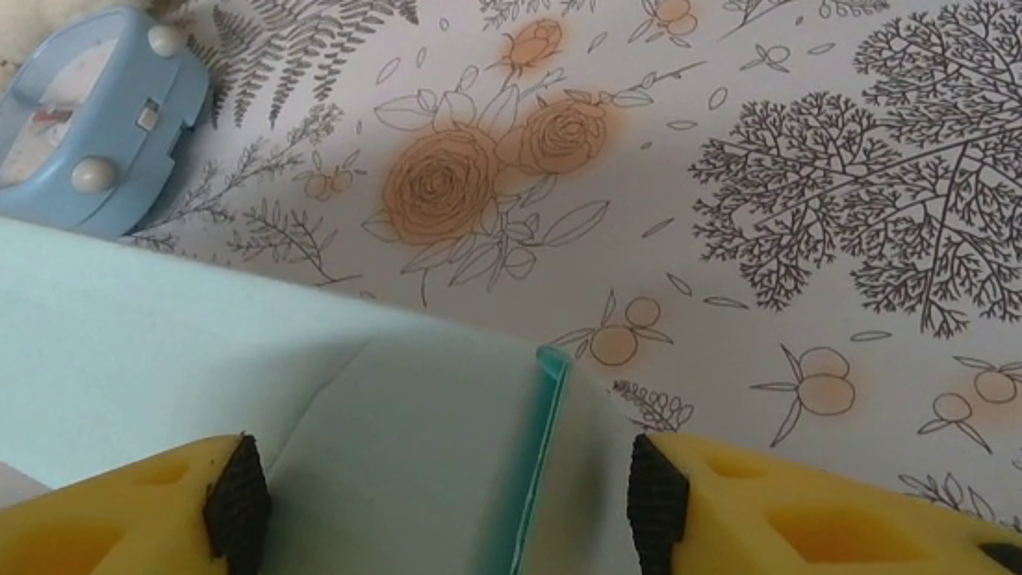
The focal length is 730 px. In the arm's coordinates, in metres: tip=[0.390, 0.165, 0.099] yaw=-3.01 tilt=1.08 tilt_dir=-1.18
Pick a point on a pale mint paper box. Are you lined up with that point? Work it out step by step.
Pale mint paper box: pixel (446, 464)
Spot straight below the gripper: (450, 470)
Gap right in the image ≈ 0.004 m
Gap up in the image ≈ -0.002 m
Image right, in the arm's axes = (cos(yaw), sin(yaw)) = (cos(-3.01), sin(-3.01)) = (-0.991, -0.131)
Image up, in the arm's axes = (-sin(yaw), cos(yaw)) = (0.131, -0.991)
Move = gap right * image right + gap up * image up = 0.004 * (-0.991, -0.131) + (-0.002) * (0.131, -0.991) = (-0.004, 0.001) m
New position = tip + move = (0.390, 0.165) + (-0.004, 0.001) = (0.386, 0.166) m
Length of the move = sqrt((-0.004)^2 + 0.001^2) = 0.004 m
Lined up (within 0.02 m)? 0.004 < 0.02, so yes
